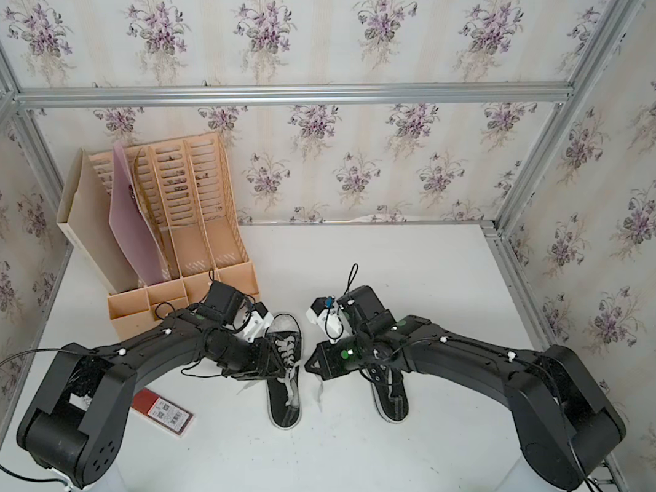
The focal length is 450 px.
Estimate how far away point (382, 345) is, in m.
0.677
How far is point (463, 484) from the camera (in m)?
0.818
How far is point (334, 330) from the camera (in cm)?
82.5
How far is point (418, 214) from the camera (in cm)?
126.7
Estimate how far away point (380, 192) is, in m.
1.205
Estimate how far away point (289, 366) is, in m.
0.902
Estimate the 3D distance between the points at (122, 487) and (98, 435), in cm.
18.7
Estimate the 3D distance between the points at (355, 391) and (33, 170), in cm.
89.7
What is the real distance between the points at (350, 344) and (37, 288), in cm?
77.3
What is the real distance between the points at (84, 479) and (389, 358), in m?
0.428
